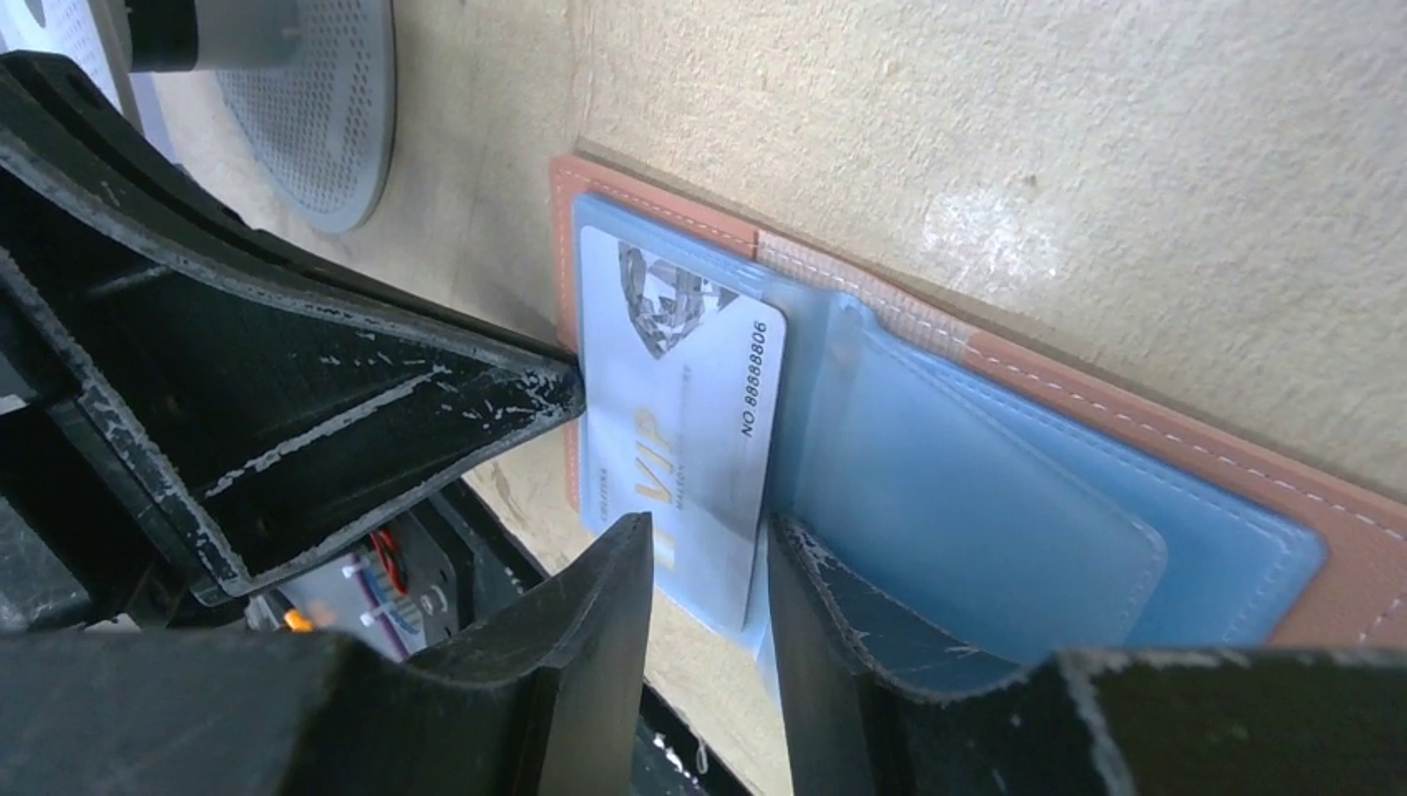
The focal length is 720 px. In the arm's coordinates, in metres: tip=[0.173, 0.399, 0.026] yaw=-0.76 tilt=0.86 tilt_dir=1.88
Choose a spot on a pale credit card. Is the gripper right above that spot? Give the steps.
Pale credit card: pixel (681, 339)
Where the gripper would land: (735, 519)
Offset right in the image ~ -0.014 m
Offset up in the image ~ 0.038 m
Image right, in the arm's axes = (cos(yaw), sin(yaw)) = (cos(-0.76), sin(-0.76)) = (0.725, -0.689)
Image up, in the arm's axes = (-sin(yaw), cos(yaw)) = (0.689, 0.725)
Move = offset right * image right + offset up * image up = -0.014 * (0.725, -0.689) + 0.038 * (0.689, 0.725) = (0.016, 0.037) m
New position = tip + move = (0.173, 0.399) + (0.016, 0.037) = (0.189, 0.436) m
Length of the move = sqrt(0.016**2 + 0.037**2) = 0.040 m
Lined up (within 0.02 m)? 0.040 >= 0.02, so no
